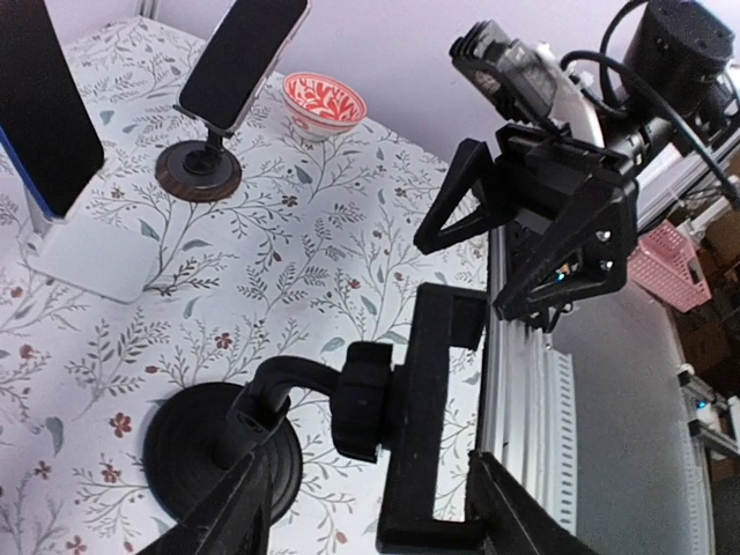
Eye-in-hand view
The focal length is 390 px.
Q1. Were the dark phone near column 50, row 139 exchanged with an item placed at the very middle of the picture, in which direction, right or left, would the item be carried?
A1. left

Q2. If the camera swivels sideways, in which direction, left or right, does the dark phone near column 50, row 139 get centred before it is lost?
A2. left

Q3. Which side of the round-based stand near column 197, row 176 do I nudge, left or right, so it ends up closer to the middle of the image?
A3. left

